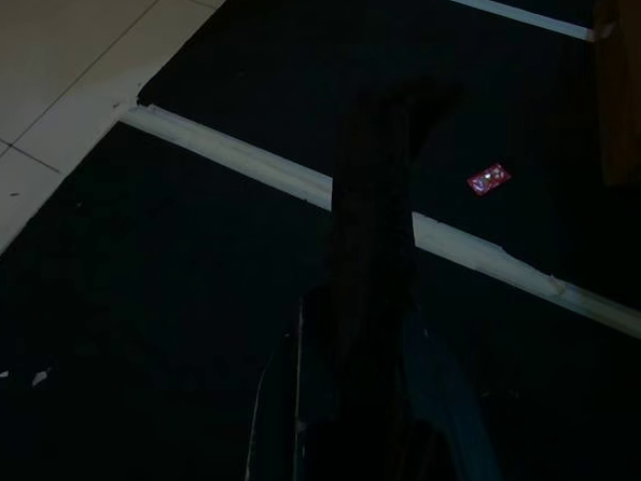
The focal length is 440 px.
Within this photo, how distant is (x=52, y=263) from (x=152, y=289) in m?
0.22

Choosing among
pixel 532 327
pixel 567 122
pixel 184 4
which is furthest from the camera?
pixel 184 4

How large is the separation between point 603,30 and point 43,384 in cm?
126.2

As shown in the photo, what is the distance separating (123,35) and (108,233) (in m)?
0.58

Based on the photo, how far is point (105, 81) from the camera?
3.427 ft

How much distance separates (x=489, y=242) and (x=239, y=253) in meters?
0.46

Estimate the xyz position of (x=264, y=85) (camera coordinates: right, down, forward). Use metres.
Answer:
(-0.127, -0.350, 0.984)

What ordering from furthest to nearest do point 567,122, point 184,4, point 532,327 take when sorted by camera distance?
point 184,4
point 567,122
point 532,327

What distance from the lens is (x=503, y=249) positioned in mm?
784

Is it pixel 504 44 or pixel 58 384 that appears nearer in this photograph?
pixel 58 384

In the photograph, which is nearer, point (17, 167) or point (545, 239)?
point (545, 239)

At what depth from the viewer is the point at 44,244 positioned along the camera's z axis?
2.846ft

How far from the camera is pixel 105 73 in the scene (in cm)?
105.5

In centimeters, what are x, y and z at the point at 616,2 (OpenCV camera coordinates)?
(56.8, -45.6, 83.6)

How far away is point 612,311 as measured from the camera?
2.399 feet

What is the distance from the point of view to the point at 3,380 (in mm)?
765

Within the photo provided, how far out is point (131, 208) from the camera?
881mm

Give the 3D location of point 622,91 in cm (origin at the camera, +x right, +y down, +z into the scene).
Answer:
(52.7, -26.1, 76.3)

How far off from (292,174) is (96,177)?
42.1 cm

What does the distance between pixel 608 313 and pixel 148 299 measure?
0.79 metres

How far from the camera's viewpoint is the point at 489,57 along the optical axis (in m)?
0.97

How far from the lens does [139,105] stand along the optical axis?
39.16 inches
